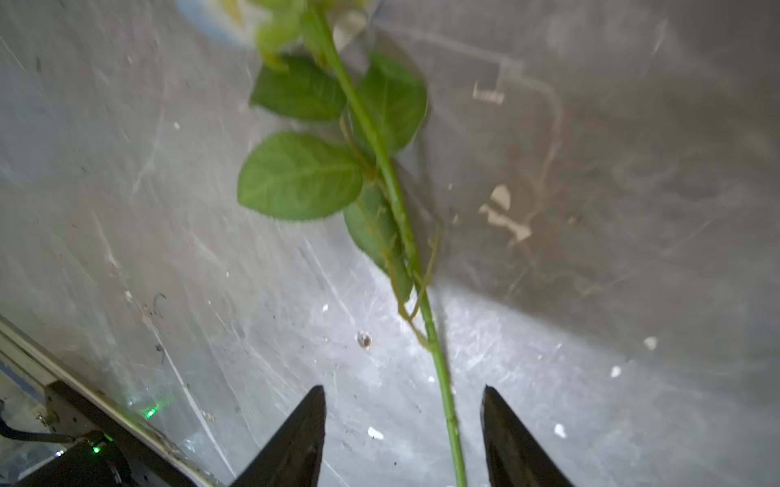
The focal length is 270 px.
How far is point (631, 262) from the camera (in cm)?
10.9
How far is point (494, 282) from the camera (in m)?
0.13
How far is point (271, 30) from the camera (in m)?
0.11
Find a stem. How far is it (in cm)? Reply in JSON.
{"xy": [313, 19], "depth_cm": 10.4}
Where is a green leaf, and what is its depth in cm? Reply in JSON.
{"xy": [302, 175], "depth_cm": 10.2}
